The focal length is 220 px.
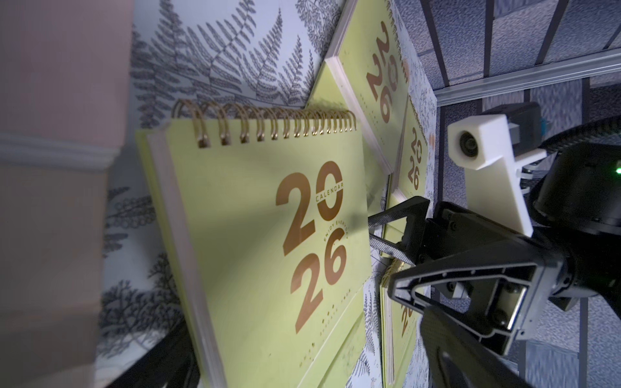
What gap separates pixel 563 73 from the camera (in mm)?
474

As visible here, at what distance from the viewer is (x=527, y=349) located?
1.648 ft

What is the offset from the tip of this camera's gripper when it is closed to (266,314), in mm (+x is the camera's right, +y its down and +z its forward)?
(-22, 2, 5)

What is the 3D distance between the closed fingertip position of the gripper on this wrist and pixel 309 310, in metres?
0.039

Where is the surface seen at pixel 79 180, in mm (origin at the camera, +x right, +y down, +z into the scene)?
(-68, -3, 63)

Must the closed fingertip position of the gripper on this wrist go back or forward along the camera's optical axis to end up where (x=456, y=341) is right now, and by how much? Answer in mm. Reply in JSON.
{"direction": "back", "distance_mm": 22}

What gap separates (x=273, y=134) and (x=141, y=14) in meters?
0.060

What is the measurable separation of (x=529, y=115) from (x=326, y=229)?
0.471 ft

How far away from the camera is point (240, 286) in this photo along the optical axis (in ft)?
0.284

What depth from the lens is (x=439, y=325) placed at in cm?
8.2

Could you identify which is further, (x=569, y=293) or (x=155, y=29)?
(x=569, y=293)

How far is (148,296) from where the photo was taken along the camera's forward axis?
81mm

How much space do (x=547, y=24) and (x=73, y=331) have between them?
661mm

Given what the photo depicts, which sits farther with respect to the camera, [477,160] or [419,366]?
[419,366]

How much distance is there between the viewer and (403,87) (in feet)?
0.947

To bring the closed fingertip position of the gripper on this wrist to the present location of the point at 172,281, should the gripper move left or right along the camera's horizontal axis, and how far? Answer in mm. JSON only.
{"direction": "left", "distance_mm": 56}

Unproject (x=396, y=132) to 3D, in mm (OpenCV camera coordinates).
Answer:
(101, -69, 268)

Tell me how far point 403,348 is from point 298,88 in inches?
13.64

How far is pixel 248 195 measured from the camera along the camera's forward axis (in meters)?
0.089

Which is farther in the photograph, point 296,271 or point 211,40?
point 296,271

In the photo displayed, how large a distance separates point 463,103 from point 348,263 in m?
0.648

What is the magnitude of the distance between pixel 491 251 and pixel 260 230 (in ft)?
0.466

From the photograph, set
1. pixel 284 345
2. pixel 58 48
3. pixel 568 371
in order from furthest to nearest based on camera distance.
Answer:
pixel 568 371 → pixel 284 345 → pixel 58 48

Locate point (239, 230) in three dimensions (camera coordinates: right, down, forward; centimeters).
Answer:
(-2.9, 1.4, 8.6)

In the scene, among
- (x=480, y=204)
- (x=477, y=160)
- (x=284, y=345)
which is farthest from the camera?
(x=480, y=204)

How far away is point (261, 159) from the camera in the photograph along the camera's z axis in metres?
0.095

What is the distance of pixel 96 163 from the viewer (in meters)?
0.063
